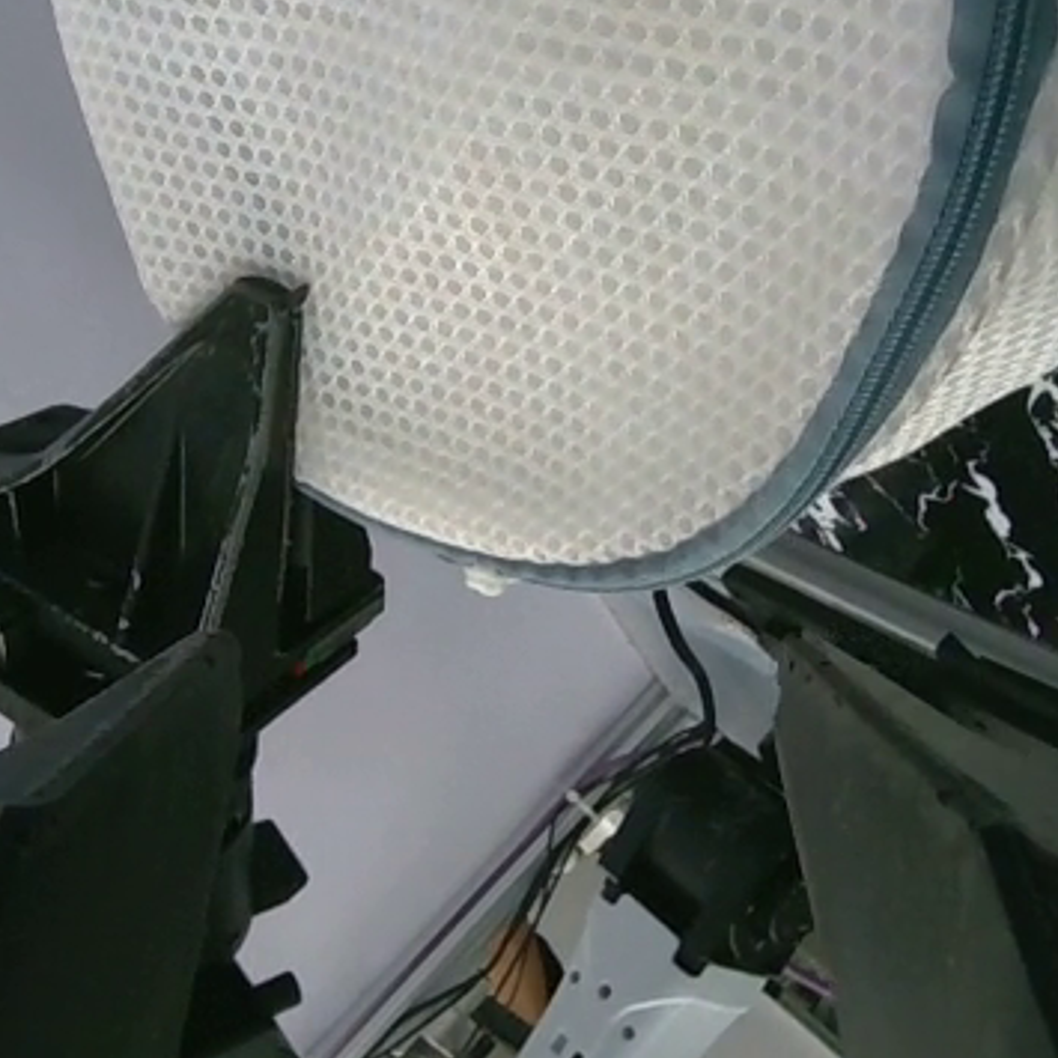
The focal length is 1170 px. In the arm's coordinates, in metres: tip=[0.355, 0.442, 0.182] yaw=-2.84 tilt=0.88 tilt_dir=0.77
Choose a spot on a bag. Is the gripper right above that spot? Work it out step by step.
Bag: at (698, 135)
Going straight down, the gripper lands at: (802, 379)
Error right in the picture ≈ -0.030 m
Error up in the picture ≈ 0.017 m
Picture right, in the arm's axes = (cos(yaw), sin(yaw)) = (cos(-2.84), sin(-2.84)) = (-0.955, -0.297)
Picture up, in the arm's axes = (-sin(yaw), cos(yaw)) = (0.297, -0.955)
Move = error right · picture right + error up · picture up = -0.030 · (-0.955, -0.297) + 0.017 · (0.297, -0.955) = (0.034, -0.007) m
New position = tip + move = (0.355, 0.442) + (0.034, -0.007) = (0.389, 0.435) m
Distance to move = √(0.034² + (-0.007)²) = 0.035 m
Lined up (within 0.02 m)? 0.035 ≥ 0.02, so no
